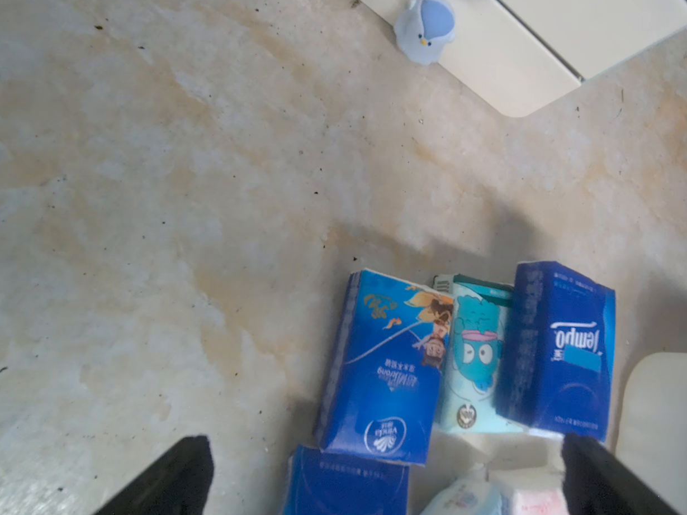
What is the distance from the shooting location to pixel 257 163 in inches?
7.40

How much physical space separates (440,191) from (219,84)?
0.127m

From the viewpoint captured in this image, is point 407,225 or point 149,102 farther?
point 407,225

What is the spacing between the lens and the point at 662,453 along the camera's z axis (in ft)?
0.688

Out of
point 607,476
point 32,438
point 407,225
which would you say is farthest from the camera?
point 407,225

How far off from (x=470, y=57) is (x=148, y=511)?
0.226 meters

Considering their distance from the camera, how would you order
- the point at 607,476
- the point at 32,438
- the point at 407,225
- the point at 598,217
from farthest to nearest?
the point at 598,217, the point at 407,225, the point at 32,438, the point at 607,476

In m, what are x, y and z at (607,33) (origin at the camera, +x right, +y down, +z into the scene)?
(0.124, -0.099, 0.157)

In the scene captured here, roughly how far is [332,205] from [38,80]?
0.413 ft

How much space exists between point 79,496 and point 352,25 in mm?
236

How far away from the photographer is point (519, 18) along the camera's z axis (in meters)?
0.171

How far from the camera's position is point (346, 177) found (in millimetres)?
201

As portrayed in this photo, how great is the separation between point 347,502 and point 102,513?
0.102 meters

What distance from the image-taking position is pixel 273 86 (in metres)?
0.193

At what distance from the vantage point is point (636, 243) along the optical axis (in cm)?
27.3

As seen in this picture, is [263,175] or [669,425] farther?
[669,425]

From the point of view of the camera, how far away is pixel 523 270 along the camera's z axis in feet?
0.605

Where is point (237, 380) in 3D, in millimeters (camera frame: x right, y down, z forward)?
(-46, 51, 178)

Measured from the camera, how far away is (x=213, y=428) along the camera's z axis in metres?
0.174

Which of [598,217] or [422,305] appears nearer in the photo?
[422,305]

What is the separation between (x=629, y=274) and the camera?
266 millimetres

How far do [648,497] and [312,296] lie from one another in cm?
14.7

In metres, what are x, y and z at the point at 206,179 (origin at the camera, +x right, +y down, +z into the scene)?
(-0.061, -0.034, 0.181)
